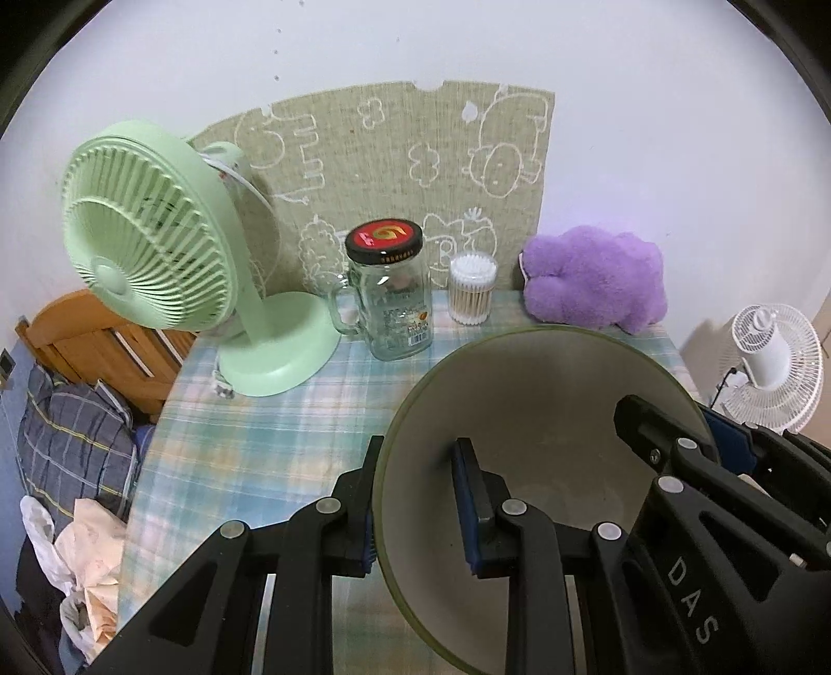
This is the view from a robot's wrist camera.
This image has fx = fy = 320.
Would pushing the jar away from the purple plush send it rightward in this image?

No

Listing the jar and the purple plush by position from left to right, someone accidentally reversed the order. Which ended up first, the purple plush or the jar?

The purple plush

